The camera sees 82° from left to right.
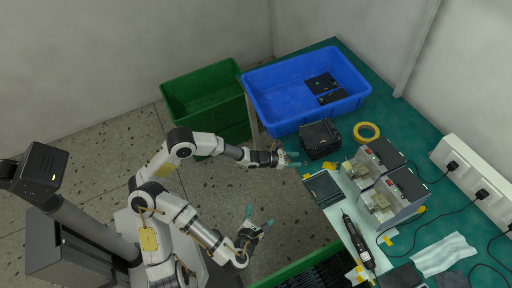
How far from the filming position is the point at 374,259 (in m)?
1.01

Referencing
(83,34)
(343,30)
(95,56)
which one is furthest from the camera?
(95,56)

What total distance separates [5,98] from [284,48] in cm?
213.9

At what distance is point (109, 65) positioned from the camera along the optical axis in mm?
2254

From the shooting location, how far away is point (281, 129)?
132.3 centimetres

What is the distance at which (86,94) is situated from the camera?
2.35 metres

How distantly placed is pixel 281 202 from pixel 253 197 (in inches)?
7.68

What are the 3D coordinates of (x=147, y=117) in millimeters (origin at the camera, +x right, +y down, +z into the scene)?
(-940, -230, 2572)

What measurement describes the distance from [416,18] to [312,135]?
0.63 metres

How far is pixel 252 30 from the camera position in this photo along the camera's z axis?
2.57 metres

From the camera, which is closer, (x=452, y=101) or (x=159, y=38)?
(x=452, y=101)

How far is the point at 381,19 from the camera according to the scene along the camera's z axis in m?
1.38

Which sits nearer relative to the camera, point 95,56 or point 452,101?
point 452,101

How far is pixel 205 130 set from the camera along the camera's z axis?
201.5 cm

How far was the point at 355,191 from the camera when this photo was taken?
1.16 meters

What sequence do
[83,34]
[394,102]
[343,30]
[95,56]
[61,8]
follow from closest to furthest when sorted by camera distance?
1. [394,102]
2. [343,30]
3. [61,8]
4. [83,34]
5. [95,56]

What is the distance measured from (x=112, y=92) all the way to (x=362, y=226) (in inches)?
85.86

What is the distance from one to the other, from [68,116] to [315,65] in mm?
2041

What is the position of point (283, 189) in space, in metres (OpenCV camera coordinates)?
(0.190, 0.314, 2.051)

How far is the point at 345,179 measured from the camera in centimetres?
119.7

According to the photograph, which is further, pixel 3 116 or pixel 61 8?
pixel 3 116

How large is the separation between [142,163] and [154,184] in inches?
60.46

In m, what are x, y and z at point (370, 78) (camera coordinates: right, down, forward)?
(0.594, -0.340, 1.540)
